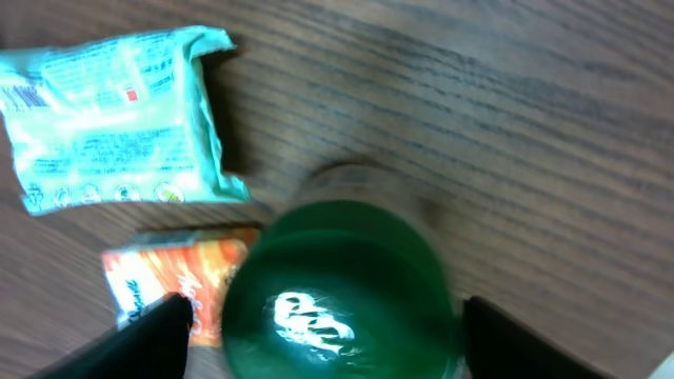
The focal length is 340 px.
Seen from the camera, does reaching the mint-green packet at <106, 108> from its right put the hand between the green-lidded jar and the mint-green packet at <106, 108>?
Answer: yes
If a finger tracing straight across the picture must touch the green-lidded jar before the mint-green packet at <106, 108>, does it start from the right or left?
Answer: right
